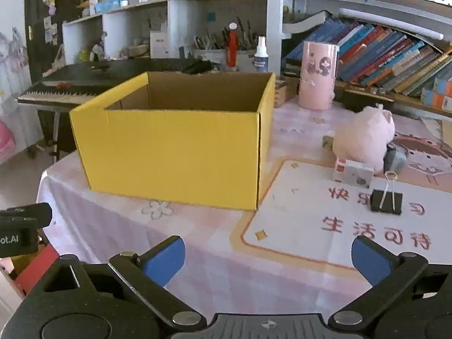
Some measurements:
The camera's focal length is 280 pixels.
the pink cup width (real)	81mm
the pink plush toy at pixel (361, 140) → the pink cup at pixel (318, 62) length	300mm
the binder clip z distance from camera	320mm
